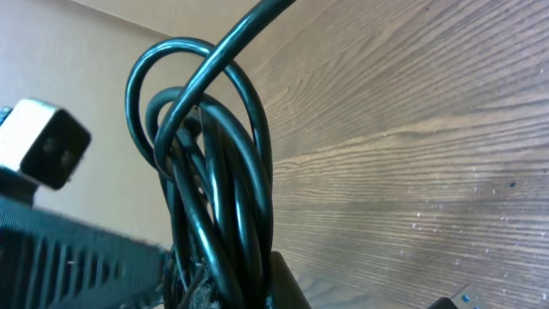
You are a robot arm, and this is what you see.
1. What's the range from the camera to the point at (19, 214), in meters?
0.120
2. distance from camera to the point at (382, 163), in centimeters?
33.6
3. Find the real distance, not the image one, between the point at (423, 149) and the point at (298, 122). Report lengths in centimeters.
22.0
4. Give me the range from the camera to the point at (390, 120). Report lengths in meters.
0.336
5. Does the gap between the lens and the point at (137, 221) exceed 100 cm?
nope
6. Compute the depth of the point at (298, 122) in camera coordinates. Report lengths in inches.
19.3
